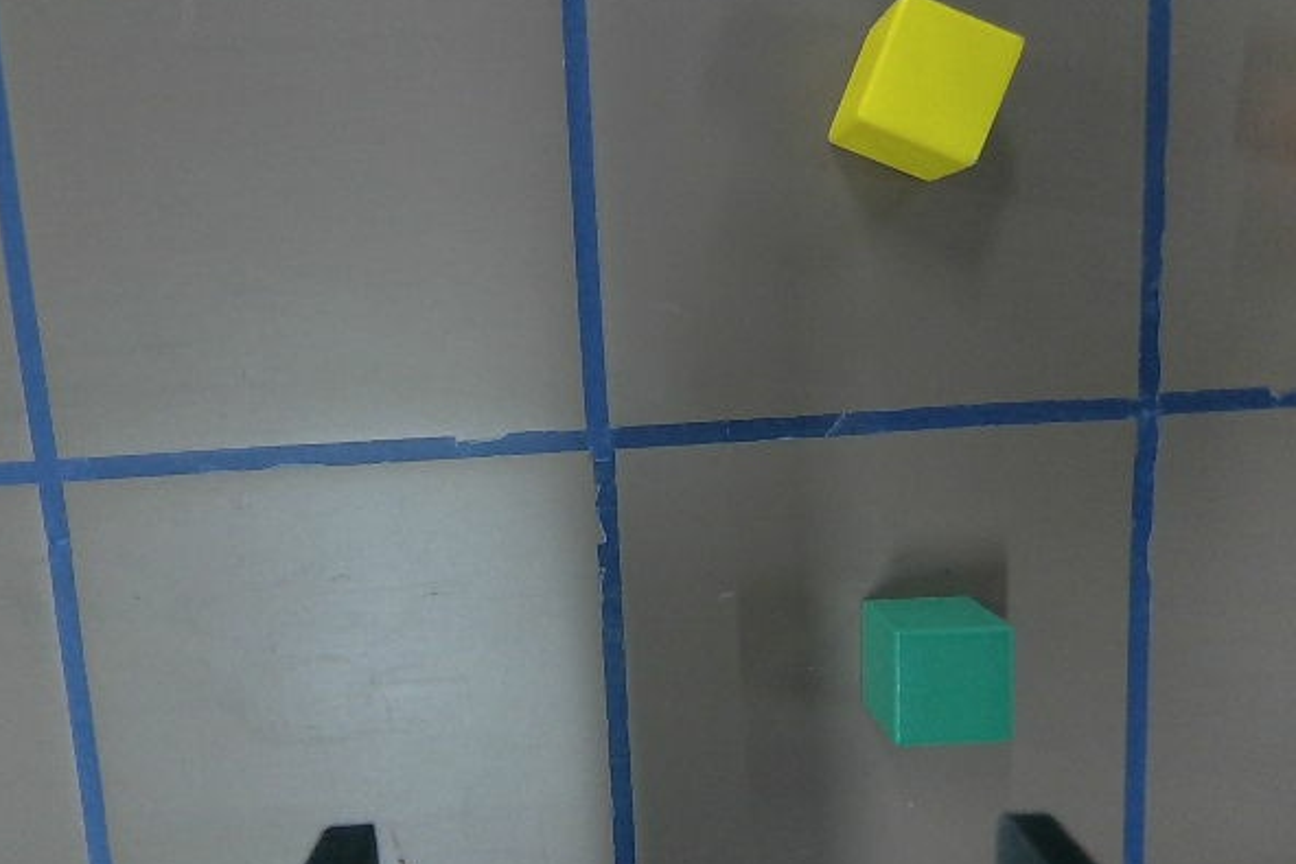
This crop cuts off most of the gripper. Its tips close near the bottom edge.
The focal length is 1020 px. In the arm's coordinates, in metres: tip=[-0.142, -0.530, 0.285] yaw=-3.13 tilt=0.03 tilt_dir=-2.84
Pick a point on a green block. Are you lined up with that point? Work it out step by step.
Green block: at (938, 655)
Where the gripper would land: (613, 540)
Offset right in the picture ≈ 0.129 m
Offset up in the picture ≈ -0.042 m
Picture right, in the arm's axes = (cos(yaw), sin(yaw)) = (cos(-3.13), sin(-3.13)) = (-1.000, -0.012)
Picture up, in the arm's axes = (-sin(yaw), cos(yaw)) = (0.012, -1.000)
Move = offset right × picture right + offset up × picture up = 0.129 × (-1.000, -0.012) + (-0.042) × (0.012, -1.000) = (-0.130, 0.040) m
Target = tip + move = (-0.142, -0.530) + (-0.130, 0.040) = (-0.272, -0.490) m
Length of the move = √((-0.130)² + 0.040²) = 0.136 m
Lined up (within 0.02 m)? 0.136 ≥ 0.02, so no
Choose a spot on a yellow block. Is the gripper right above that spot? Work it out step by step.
Yellow block: at (933, 68)
Where the gripper would land: (613, 540)
Offset right in the picture ≈ 0.122 m
Offset up in the picture ≈ 0.185 m
Picture right, in the arm's axes = (cos(yaw), sin(yaw)) = (cos(-3.13), sin(-3.13)) = (-1.000, -0.012)
Picture up, in the arm's axes = (-sin(yaw), cos(yaw)) = (0.012, -1.000)
Move = offset right × picture right + offset up × picture up = 0.122 × (-1.000, -0.012) + 0.185 × (0.012, -1.000) = (-0.120, -0.186) m
Target = tip + move = (-0.142, -0.530) + (-0.120, -0.186) = (-0.262, -0.716) m
Length of the move = √((-0.120)² + (-0.186)²) = 0.221 m
Lined up (within 0.02 m)? 0.221 ≥ 0.02, so no
